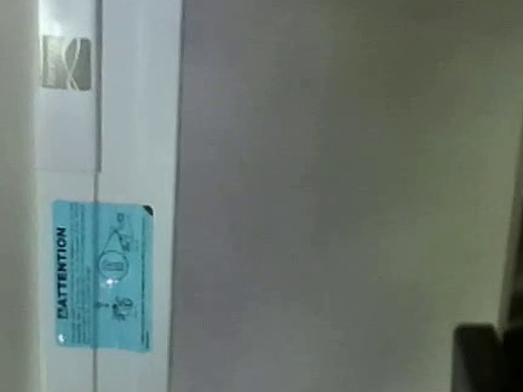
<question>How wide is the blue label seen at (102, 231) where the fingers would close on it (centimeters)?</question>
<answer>Close to 6.1 centimeters.</answer>
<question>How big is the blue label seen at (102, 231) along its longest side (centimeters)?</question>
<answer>Around 9.1 centimeters, longest side.</answer>
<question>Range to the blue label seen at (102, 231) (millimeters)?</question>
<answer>Its depth is about 540 millimeters.</answer>
